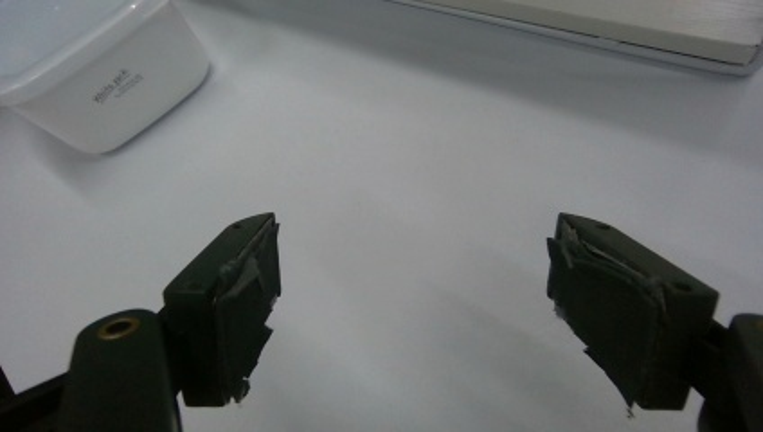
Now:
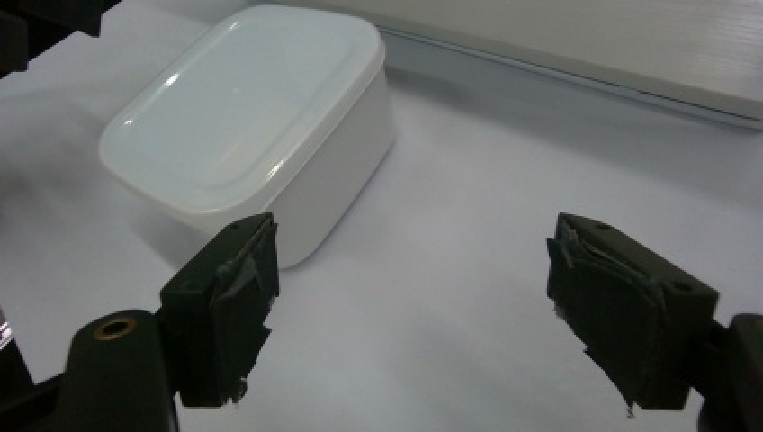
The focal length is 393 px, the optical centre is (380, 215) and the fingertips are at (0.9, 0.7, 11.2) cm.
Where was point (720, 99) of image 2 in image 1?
[703, 45]
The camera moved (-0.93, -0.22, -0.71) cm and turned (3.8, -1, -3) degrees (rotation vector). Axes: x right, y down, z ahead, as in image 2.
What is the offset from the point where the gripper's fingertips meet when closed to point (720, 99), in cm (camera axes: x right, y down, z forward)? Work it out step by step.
Same point in image 1: (703, 45)
Lens distortion: small
Without the rotation = (703, 45) rotated by (-3.8, 1, 3) degrees = (714, 90)
Parallax in y = 90 - 99 = -9 px, too small to triangulate
Depth by eye ≈ 17.8 cm
Right of the camera ≈ 15.6 cm
Down from the camera ≈ -5.3 cm
Offset = (right, down, depth) - fingertips = (15.6, -5.3, 17.8) - (0.9, 0.7, 11.2) = (14.7, -6.0, 6.6) cm
Would closing now pinch that exact spot? no
